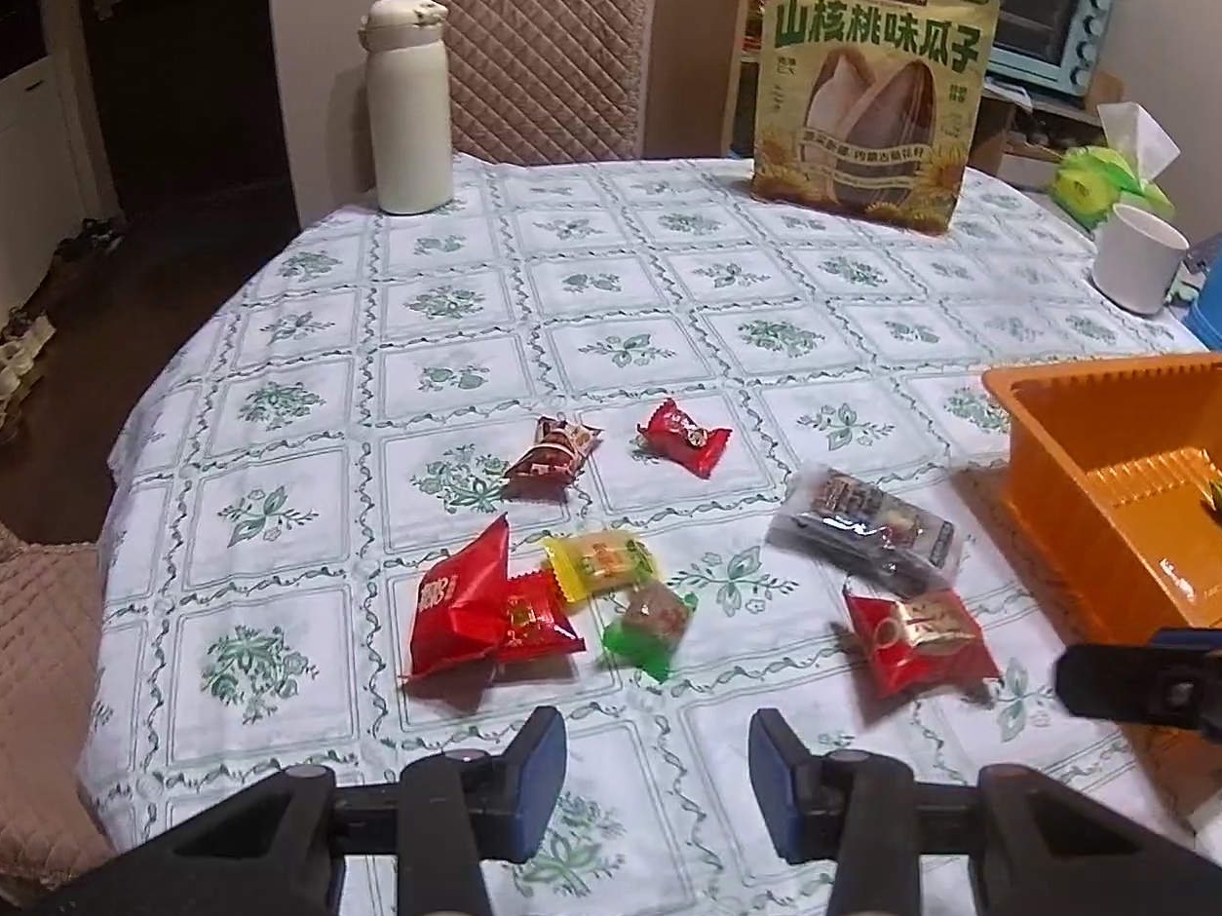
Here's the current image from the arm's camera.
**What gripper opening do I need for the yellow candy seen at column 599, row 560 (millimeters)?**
It measures about 27mm.

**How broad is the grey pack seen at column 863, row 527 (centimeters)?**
Probably around 4.1cm.

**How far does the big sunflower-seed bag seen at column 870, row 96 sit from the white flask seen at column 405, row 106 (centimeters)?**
Somewhere around 37.0cm.

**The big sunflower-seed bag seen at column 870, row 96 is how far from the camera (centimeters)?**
49.2cm or so.

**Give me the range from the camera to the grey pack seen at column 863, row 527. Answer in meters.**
Estimated at 0.303m.

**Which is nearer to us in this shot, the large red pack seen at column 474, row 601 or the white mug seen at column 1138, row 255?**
The large red pack is nearer the lens.

